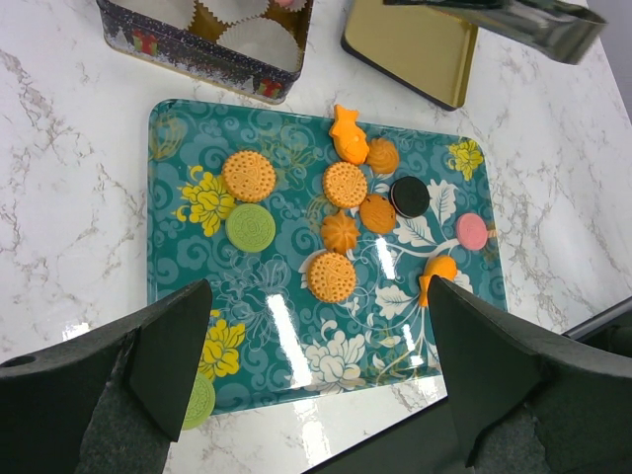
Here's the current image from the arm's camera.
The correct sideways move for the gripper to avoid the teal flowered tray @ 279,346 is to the right.
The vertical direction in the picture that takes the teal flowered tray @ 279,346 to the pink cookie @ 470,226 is up.
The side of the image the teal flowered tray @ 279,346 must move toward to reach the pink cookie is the right.
